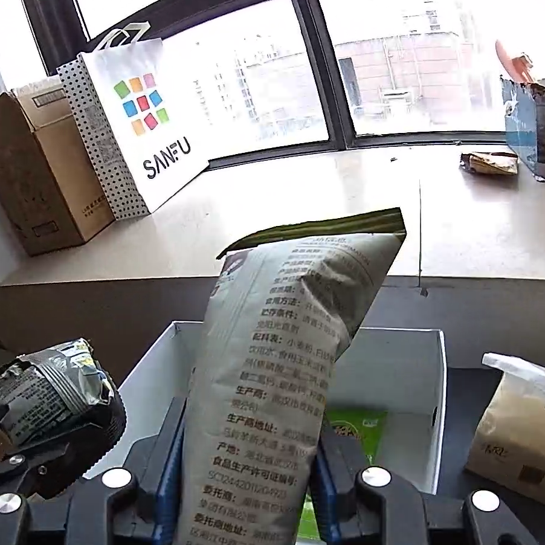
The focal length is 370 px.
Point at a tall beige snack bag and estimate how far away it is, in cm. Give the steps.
Pixel: (287, 304)
Opposite edges: (185, 413), (313, 457)
Size in the image = sqrt((313 - 185)**2 + (457 - 413)**2) = 135 px
Actual size ~ 3.4 cm
Distance from the camera = focal length * actual size / size in the image = 370 * 3.4 / 135 = 9.3 cm
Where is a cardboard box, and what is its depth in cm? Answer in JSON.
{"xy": [29, 144], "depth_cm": 62.4}
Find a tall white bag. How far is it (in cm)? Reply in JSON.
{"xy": [143, 138], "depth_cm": 75.8}
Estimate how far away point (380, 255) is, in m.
0.101
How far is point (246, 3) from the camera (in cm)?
64.8
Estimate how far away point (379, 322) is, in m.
0.390
